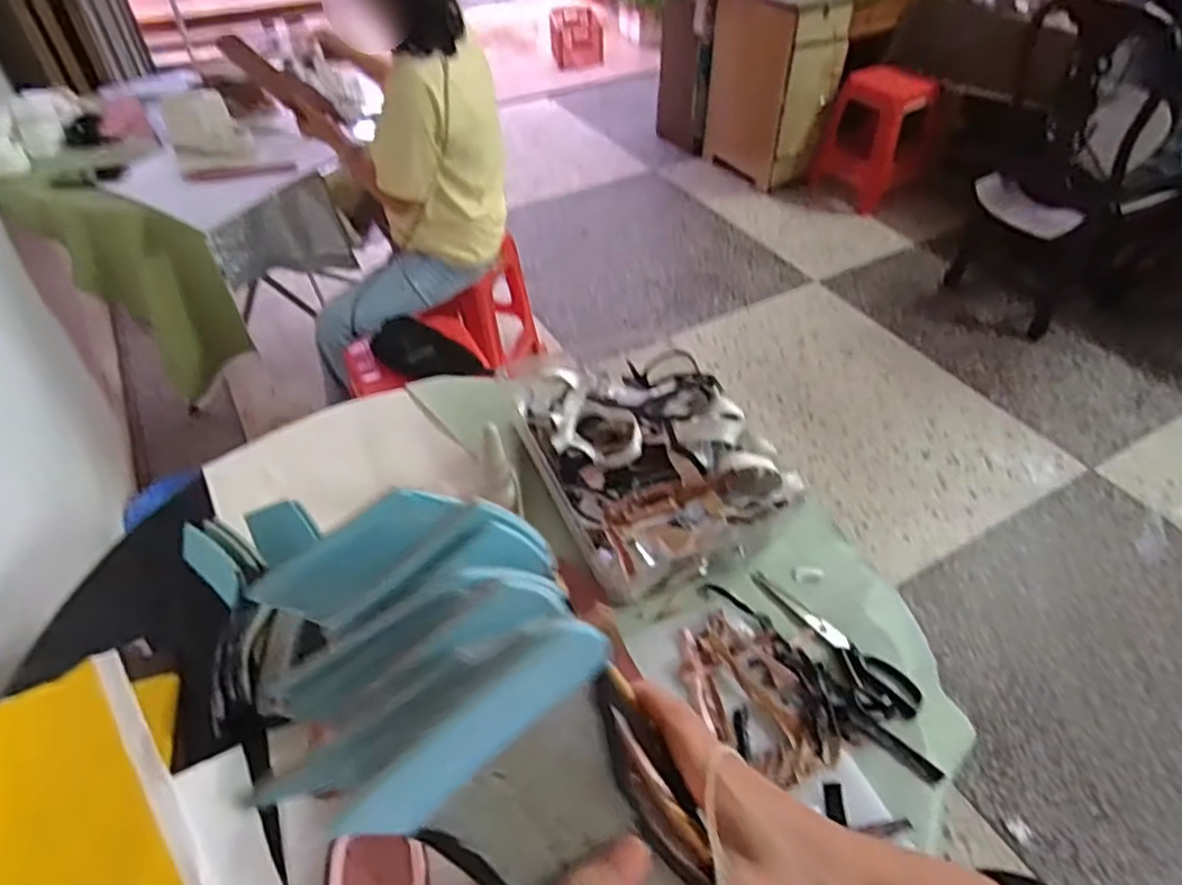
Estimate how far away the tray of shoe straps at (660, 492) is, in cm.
88.5
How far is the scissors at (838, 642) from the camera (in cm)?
78.6
